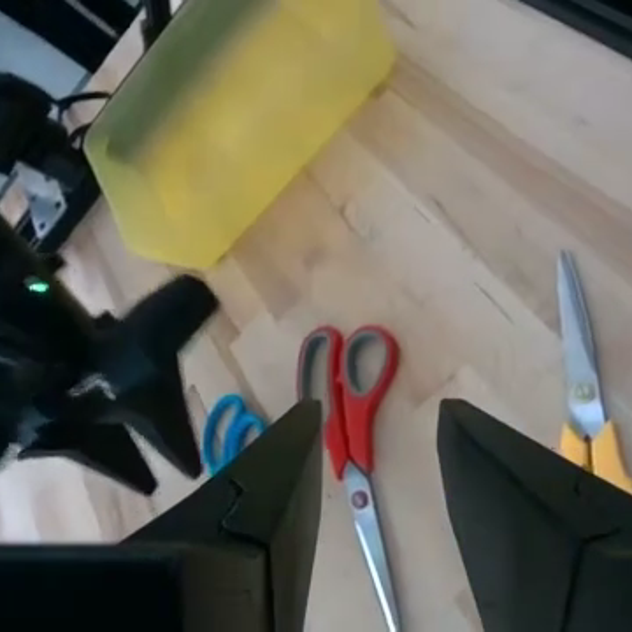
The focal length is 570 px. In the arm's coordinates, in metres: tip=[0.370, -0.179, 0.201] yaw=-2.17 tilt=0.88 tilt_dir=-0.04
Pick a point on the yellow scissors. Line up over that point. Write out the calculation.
Yellow scissors: at (590, 438)
Going straight down, the gripper lands at: (590, 489)
Error right in the image ≈ 0.005 m
Error up in the image ≈ 0.024 m
Image right, in the arm's axes = (cos(yaw), sin(yaw)) = (cos(-2.17), sin(-2.17)) = (-0.564, -0.826)
Image up, in the arm's axes = (-sin(yaw), cos(yaw)) = (0.826, -0.564)
Move = error right × image right + error up × image up = 0.005 × (-0.564, -0.826) + 0.024 × (0.826, -0.564) = (0.017, -0.018) m
Goal = tip + move = (0.370, -0.179) + (0.017, -0.018) = (0.387, -0.197) m
Distance to move = √(0.017² + (-0.018)²) = 0.025 m
Lined up before the move (within 0.02 m)? 0.025 ≥ 0.02, so no
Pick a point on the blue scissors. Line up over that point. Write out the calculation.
Blue scissors: at (246, 422)
Going straight down, the gripper lands at: (590, 489)
Error right in the image ≈ -0.220 m
Error up in the image ≈ 0.057 m
Image right, in the arm's axes = (cos(yaw), sin(yaw)) = (cos(-2.17), sin(-2.17)) = (-0.564, -0.826)
Image up, in the arm's axes = (-sin(yaw), cos(yaw)) = (0.826, -0.564)
Move = error right × image right + error up × image up = -0.220 × (-0.564, -0.826) + 0.057 × (0.826, -0.564) = (0.171, 0.150) m
Goal = tip + move = (0.370, -0.179) + (0.171, 0.150) = (0.541, -0.029) m
Distance to move = √(0.171² + 0.150²) = 0.227 m
Lined up before the move (within 0.02 m)? 0.227 ≥ 0.02, so no
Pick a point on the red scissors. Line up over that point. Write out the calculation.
Red scissors: at (351, 397)
Going straight down, the gripper lands at: (590, 489)
Error right in the image ≈ -0.130 m
Error up in the image ≈ 0.063 m
Image right, in the arm's axes = (cos(yaw), sin(yaw)) = (cos(-2.17), sin(-2.17)) = (-0.564, -0.826)
Image up, in the arm's axes = (-sin(yaw), cos(yaw)) = (0.826, -0.564)
Move = error right × image right + error up × image up = -0.130 × (-0.564, -0.826) + 0.063 × (0.826, -0.564) = (0.125, 0.072) m
Goal = tip + move = (0.370, -0.179) + (0.125, 0.072) = (0.495, -0.107) m
Distance to move = √(0.125² + 0.072²) = 0.144 m
Lined up before the move (within 0.02 m)? 0.144 ≥ 0.02, so no
